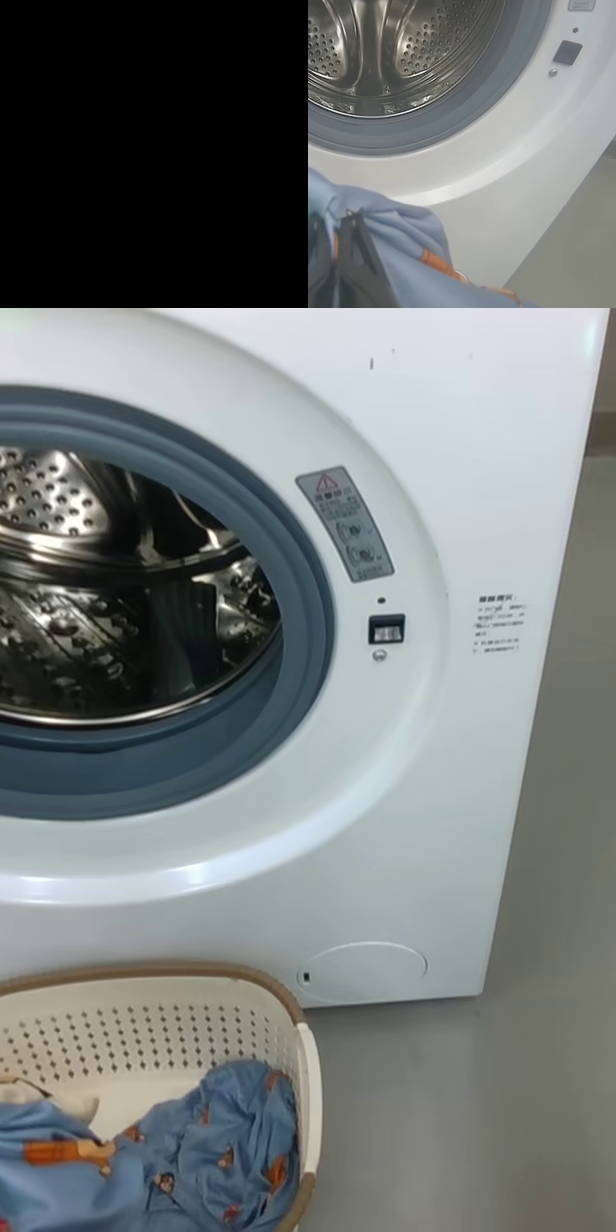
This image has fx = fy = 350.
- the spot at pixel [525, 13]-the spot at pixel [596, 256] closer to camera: spot at pixel [525, 13]
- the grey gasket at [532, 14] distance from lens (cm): 36.6
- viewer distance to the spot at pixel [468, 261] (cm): 53.6
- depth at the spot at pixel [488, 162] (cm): 45.3
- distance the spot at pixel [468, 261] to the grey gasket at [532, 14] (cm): 33.6
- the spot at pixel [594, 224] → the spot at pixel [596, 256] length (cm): 13.0
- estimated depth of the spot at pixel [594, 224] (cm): 104.1
